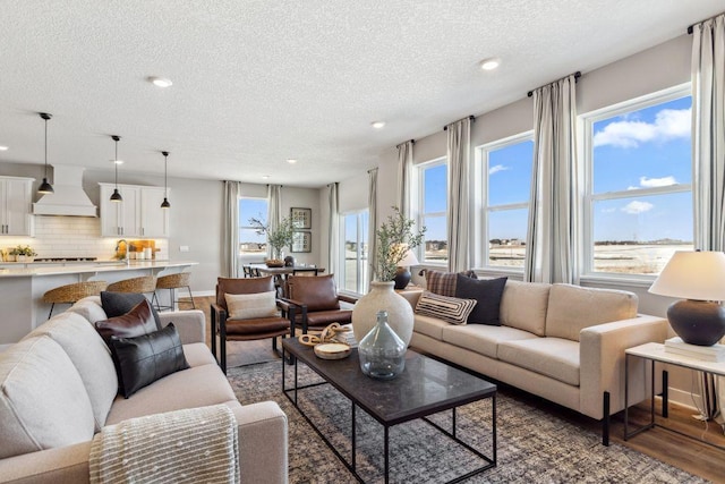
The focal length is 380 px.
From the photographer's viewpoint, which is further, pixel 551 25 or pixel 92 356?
pixel 551 25

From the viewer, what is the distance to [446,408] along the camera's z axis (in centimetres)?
186

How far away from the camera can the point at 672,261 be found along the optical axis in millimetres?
2342

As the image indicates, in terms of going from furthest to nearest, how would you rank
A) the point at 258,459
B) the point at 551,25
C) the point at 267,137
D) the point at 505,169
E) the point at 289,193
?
the point at 289,193
the point at 267,137
the point at 505,169
the point at 551,25
the point at 258,459

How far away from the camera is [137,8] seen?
2.50 m

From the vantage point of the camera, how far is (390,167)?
252 inches

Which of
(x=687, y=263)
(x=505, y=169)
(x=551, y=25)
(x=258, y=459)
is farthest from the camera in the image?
(x=505, y=169)

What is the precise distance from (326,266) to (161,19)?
295 inches

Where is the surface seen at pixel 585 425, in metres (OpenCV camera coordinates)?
(1.49, 1.23, 2.53)

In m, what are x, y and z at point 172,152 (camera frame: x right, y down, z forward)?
(-3.19, -1.51, 6.35)

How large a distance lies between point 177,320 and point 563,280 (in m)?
3.42

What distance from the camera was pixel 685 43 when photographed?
2.90 m

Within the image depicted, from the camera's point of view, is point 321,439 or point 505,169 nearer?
point 321,439

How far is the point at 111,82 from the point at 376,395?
12.4 feet

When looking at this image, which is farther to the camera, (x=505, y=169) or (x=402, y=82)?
(x=505, y=169)

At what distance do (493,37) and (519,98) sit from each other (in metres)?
1.47

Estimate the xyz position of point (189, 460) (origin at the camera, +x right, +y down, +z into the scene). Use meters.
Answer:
(-0.51, 0.64, 1.11)

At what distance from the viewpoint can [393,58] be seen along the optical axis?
319 cm

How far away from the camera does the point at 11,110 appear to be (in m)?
4.32

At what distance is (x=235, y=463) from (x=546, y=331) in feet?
9.45

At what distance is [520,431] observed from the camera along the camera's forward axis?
8.02 ft

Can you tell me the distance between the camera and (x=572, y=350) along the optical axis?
2725 mm

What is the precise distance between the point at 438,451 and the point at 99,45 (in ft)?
12.5
